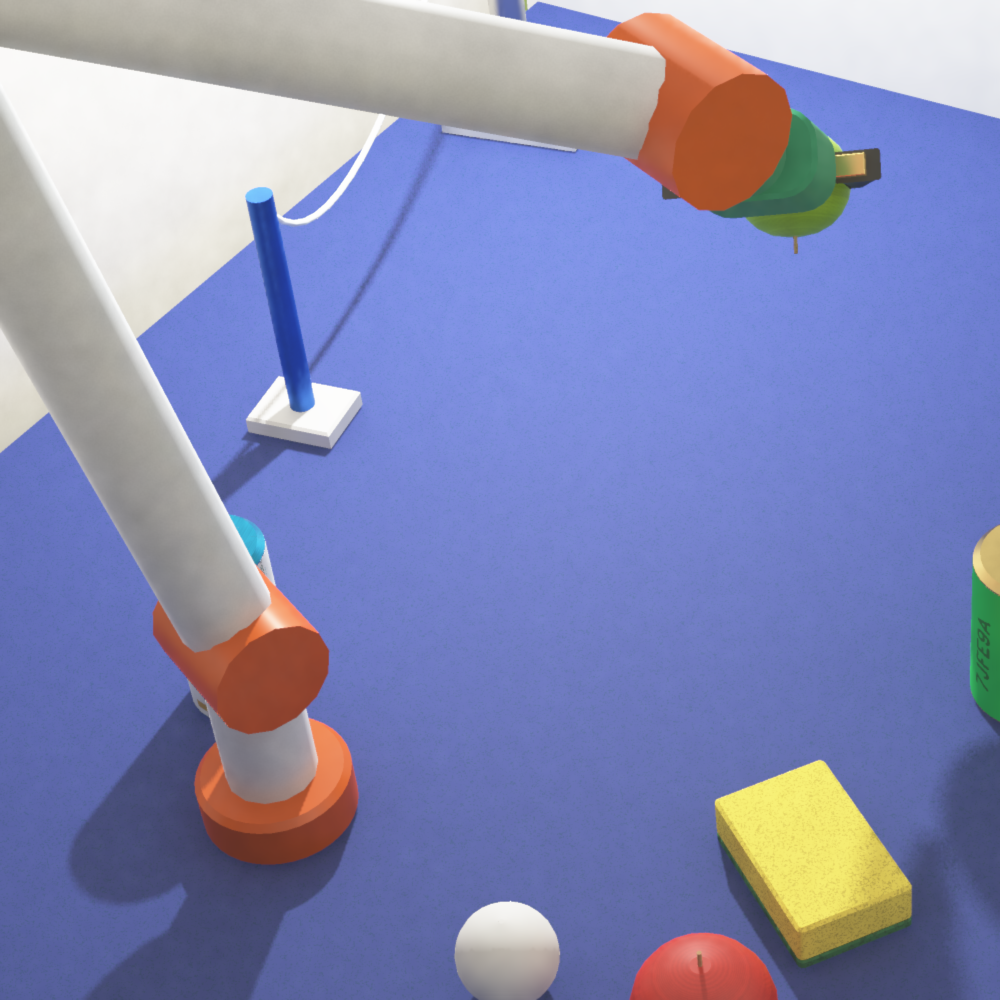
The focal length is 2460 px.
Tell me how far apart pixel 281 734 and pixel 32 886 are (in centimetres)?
18.3

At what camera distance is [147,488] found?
4.086 ft

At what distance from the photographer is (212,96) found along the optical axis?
1897 mm

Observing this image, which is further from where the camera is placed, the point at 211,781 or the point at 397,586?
the point at 397,586

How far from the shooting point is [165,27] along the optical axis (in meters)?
1.066

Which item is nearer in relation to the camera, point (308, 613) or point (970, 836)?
point (970, 836)

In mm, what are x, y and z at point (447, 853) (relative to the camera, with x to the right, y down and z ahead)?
(-30, 205, 1426)

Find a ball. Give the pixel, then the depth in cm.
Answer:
(507, 953), 130.2 cm

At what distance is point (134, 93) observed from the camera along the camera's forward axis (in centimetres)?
182.2

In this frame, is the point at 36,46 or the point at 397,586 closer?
the point at 36,46

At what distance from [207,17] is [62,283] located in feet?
0.511

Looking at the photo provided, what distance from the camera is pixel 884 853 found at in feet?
4.421

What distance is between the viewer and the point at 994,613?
139.7cm

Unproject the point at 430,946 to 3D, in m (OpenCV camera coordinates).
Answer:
(-0.039, 0.249, 1.376)

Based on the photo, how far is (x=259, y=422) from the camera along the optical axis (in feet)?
5.661

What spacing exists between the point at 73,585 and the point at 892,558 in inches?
21.18

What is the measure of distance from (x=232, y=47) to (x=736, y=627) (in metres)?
0.599

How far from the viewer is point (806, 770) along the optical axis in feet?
4.591
